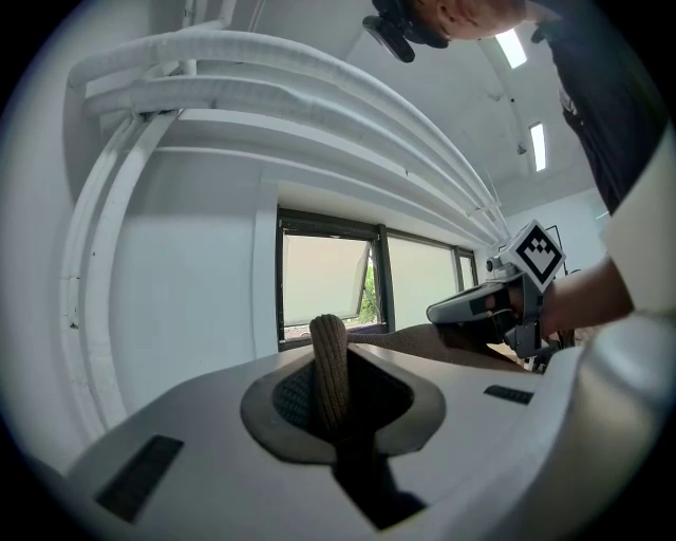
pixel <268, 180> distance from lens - 28.0 in.
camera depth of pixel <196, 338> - 18.8 in.
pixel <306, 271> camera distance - 49.1 in.
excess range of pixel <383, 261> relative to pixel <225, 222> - 29.1 in.
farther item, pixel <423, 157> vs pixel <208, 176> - Pixel <423, 157>.
